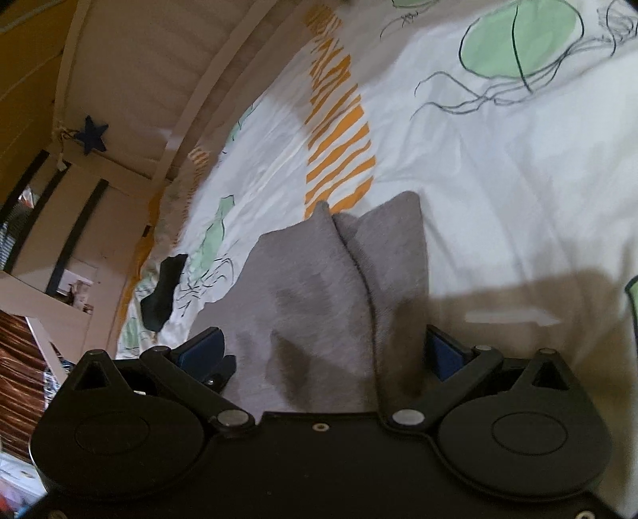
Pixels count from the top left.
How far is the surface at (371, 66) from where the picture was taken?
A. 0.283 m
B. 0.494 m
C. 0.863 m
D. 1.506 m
A
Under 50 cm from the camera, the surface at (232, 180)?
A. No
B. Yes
A
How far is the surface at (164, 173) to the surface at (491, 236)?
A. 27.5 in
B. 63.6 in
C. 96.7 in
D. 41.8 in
B
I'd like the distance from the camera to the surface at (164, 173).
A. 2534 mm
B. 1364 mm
B
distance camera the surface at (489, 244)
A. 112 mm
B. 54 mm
A
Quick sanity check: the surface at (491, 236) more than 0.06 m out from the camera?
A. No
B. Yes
B
